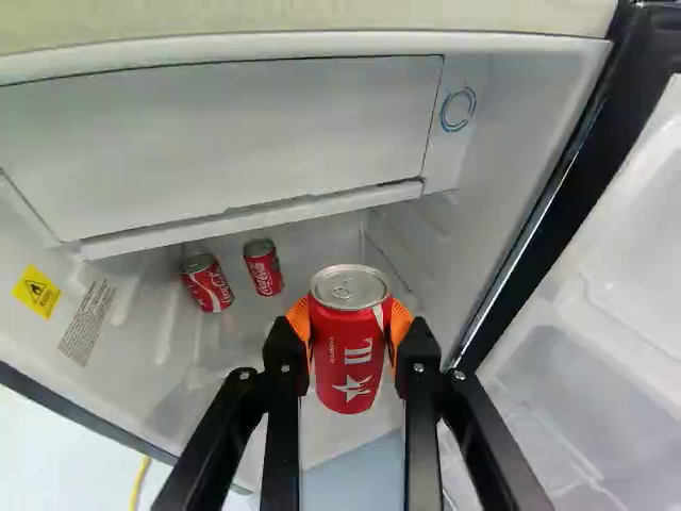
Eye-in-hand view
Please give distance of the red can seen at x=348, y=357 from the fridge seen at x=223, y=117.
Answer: 18.0 cm
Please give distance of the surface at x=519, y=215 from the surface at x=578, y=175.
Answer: 5.4 cm
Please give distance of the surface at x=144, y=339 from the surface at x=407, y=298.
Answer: 41.5 cm
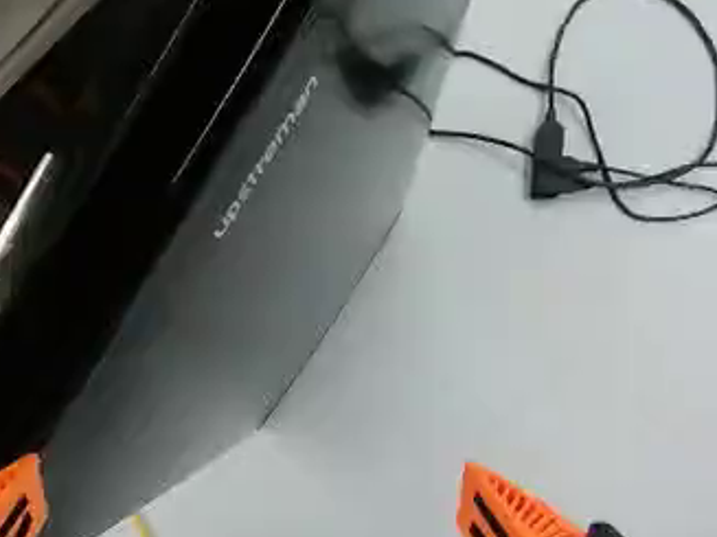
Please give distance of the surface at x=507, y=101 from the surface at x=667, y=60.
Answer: 25.3 cm
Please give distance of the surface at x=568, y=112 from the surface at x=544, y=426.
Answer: 52.0 cm
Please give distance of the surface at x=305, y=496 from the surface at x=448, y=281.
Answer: 44.4 cm
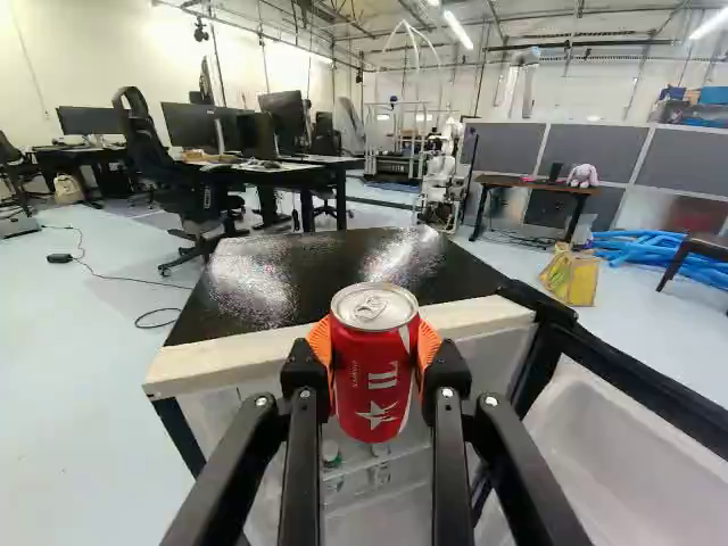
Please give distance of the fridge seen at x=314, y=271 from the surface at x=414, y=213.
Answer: 300.2 cm
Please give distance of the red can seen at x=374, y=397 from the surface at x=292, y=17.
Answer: 819.6 cm
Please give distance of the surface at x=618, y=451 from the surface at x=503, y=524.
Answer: 23.2 cm
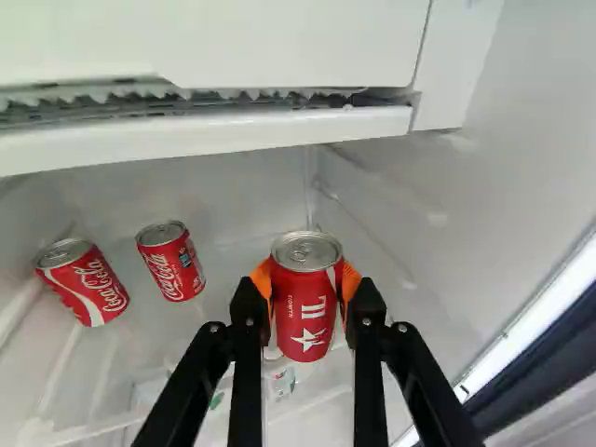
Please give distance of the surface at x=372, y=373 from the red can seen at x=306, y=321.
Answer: 8.1 cm
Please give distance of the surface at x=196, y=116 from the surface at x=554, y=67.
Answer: 17.7 cm
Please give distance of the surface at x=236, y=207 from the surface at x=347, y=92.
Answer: 34.1 cm
